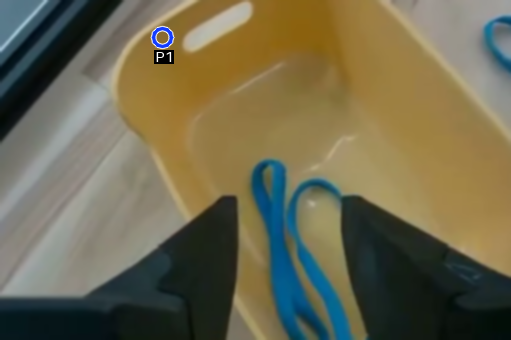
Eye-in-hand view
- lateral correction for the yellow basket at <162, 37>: left
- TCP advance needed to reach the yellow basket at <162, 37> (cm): 6.4
